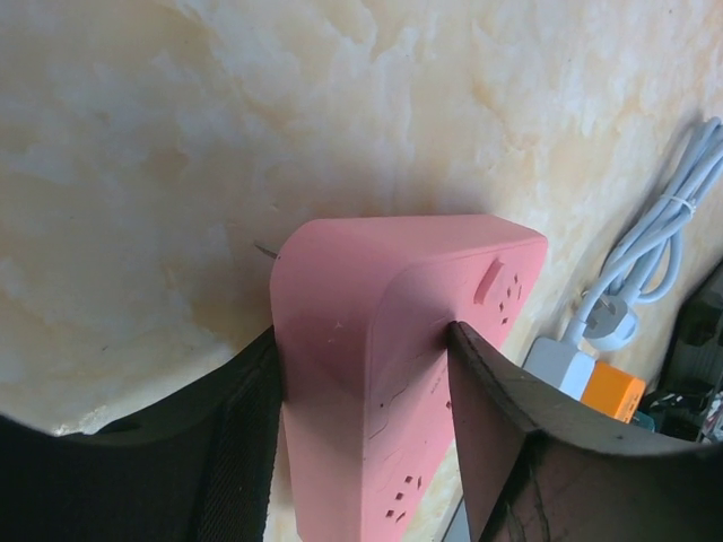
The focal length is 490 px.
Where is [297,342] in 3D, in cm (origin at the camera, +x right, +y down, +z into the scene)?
(-1.6, 1.8, 12.2)

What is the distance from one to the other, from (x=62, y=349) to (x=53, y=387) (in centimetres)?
1.0

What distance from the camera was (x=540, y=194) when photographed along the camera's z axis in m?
0.25

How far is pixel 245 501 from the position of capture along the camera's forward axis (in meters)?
0.09

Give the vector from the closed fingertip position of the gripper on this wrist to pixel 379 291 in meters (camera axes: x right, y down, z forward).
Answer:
(0.001, -0.015, -0.043)

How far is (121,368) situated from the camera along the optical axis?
0.13m

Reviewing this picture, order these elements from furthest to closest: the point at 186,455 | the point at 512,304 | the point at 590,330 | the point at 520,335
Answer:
the point at 590,330
the point at 520,335
the point at 512,304
the point at 186,455

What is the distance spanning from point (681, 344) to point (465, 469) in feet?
1.82

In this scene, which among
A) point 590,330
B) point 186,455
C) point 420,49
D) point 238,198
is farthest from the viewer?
point 590,330

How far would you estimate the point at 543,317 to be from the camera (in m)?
0.30

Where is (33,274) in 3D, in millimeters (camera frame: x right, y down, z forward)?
(-73, 1, 109)

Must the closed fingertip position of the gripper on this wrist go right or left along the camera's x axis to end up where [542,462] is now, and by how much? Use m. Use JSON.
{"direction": "right", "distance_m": 0.022}

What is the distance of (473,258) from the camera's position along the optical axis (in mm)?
140

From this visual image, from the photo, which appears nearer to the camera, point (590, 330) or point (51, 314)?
point (51, 314)

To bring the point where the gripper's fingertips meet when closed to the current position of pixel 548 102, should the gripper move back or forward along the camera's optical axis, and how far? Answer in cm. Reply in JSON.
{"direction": "forward", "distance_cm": 8.0}

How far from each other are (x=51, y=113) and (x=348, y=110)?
0.08 meters

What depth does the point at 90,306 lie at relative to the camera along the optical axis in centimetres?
11.9

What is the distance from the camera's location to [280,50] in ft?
0.43

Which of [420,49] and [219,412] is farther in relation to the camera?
[420,49]

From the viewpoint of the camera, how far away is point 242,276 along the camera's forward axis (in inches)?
5.73

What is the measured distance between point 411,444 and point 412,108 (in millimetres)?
113

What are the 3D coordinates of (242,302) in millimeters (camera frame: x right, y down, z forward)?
(-36, 9, 148)

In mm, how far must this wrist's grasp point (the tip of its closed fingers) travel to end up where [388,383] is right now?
27

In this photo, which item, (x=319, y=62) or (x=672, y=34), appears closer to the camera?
(x=319, y=62)

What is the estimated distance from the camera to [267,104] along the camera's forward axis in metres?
0.13

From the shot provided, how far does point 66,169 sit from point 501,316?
14.6cm

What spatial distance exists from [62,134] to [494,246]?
0.388ft
